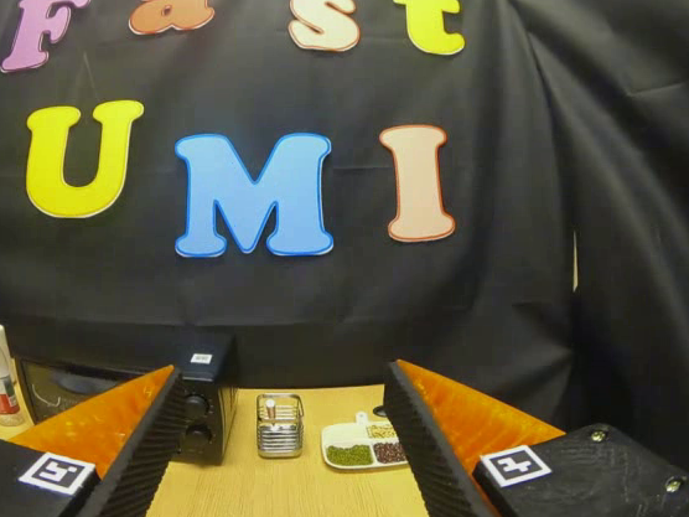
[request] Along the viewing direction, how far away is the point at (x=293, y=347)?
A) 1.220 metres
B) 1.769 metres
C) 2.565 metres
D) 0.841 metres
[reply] D
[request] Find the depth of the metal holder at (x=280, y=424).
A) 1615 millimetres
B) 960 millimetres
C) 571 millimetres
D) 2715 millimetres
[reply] C
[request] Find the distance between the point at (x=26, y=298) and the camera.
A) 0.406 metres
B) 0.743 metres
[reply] B
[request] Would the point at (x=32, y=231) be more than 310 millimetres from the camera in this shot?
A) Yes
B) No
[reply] A
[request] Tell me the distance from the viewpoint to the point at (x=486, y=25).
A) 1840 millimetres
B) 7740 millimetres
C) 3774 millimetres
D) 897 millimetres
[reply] D
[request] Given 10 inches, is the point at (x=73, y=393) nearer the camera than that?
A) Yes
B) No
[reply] B
